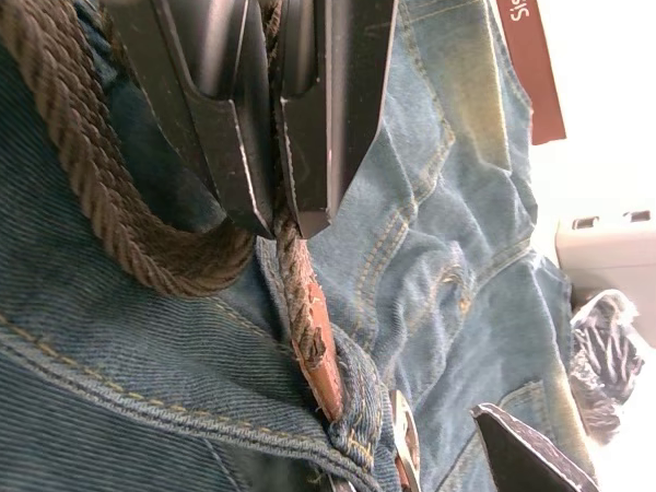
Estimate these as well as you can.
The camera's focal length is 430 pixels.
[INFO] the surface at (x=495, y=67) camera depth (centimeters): 25
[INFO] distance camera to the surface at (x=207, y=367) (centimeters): 10
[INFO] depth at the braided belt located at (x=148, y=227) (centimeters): 9
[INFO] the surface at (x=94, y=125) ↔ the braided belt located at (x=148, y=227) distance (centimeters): 2
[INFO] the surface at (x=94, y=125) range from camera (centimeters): 8
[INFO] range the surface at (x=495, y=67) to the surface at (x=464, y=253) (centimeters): 11
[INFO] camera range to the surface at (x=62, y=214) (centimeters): 8
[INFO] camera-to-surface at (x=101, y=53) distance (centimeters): 9
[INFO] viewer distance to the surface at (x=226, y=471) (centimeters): 10
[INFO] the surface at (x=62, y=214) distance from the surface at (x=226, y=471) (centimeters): 7
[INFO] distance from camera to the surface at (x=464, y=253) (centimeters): 24
